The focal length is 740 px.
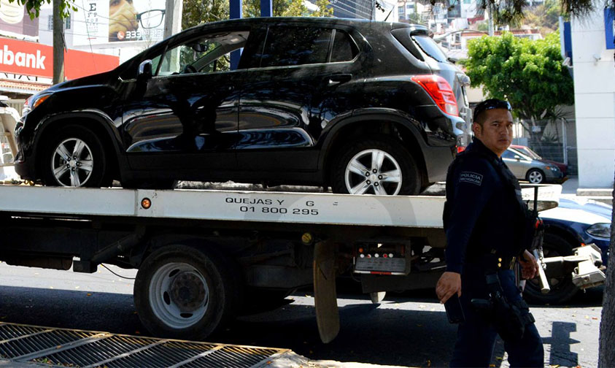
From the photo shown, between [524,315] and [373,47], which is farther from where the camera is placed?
[373,47]

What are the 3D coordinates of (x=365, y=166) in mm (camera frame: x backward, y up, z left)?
(-5930, 137, -467)

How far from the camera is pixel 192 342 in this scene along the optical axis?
19.1 feet

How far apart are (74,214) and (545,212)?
183 inches

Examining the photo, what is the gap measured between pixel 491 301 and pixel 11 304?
647 cm

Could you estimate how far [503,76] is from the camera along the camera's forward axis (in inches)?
1366

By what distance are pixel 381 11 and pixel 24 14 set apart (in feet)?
222

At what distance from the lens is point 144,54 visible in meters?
6.92

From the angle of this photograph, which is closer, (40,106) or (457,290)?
(457,290)

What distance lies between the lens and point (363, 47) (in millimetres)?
6133

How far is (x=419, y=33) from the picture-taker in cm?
623

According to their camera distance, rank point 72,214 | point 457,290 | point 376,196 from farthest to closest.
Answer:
point 72,214
point 376,196
point 457,290

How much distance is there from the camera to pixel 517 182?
3760mm

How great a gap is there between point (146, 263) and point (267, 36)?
2.24 metres

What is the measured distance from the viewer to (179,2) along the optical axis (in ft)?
41.8

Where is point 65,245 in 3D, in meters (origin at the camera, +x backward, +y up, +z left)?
(-6.95, -0.58, 2.27)

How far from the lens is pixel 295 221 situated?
227 inches

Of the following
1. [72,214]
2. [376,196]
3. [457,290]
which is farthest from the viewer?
[72,214]

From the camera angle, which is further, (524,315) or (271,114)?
(271,114)

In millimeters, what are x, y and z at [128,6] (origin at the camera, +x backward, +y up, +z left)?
(-54719, 13060, 13195)

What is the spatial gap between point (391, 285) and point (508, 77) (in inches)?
1217

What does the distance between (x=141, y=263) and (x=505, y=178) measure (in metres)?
3.78

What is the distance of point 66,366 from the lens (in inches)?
201
